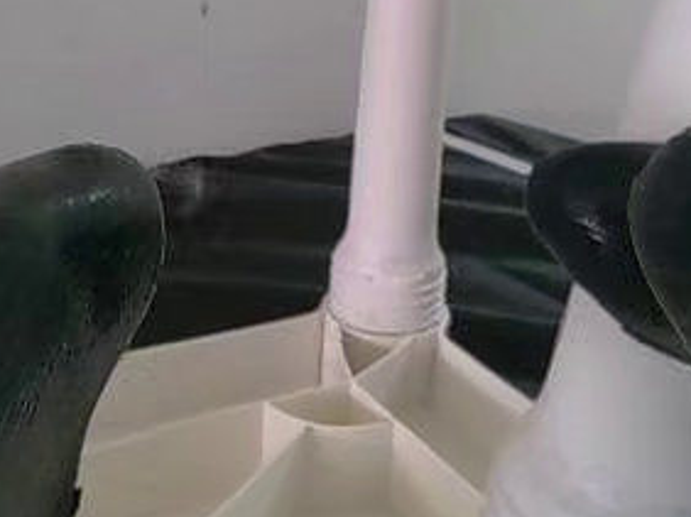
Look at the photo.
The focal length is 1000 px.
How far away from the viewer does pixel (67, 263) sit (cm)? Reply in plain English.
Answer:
Pixel (67, 263) sits about 7.8 cm away.
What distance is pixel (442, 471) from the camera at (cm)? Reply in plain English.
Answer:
Estimated at 35.5 cm.
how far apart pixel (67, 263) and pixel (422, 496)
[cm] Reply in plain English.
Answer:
That's roughly 29.7 cm.
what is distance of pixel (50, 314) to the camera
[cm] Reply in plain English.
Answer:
Somewhere near 7.4 cm.
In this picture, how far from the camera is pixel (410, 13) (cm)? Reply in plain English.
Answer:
Around 39.3 cm.
